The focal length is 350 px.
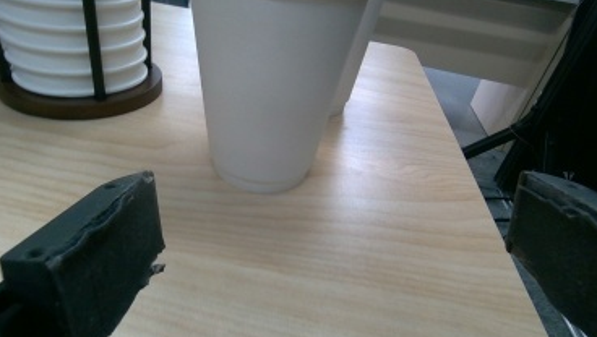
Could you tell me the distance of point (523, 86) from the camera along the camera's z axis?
1.59 m

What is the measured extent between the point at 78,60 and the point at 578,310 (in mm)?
262

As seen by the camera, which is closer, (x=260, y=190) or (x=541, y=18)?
(x=260, y=190)

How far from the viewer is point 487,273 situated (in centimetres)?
17.4

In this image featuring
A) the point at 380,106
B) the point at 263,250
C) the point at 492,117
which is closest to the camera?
the point at 263,250

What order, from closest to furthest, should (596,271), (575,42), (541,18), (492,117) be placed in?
(596,271) < (575,42) < (541,18) < (492,117)

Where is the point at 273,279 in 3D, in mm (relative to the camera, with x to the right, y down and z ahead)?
(-11, 48, 153)

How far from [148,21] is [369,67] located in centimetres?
24.4

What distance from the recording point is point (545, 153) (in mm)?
1262

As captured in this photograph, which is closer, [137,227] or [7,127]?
[137,227]

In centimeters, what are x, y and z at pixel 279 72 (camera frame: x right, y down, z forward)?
(-0.8, -4.1, 15.1)

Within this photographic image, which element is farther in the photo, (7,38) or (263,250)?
(7,38)

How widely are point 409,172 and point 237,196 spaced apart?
0.386 ft

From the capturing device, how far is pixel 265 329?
0.13 m

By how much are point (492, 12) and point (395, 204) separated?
1591 mm

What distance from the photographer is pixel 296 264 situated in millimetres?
161

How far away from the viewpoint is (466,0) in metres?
1.43

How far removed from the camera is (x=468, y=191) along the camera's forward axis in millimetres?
229

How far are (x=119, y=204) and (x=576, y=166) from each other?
1.63 meters

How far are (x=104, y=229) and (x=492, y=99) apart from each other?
2207 millimetres

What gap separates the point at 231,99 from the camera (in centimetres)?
16.4

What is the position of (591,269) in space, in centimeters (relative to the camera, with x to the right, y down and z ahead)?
(5.6, 1.9, 6.6)

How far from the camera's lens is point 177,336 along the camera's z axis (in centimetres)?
12.8
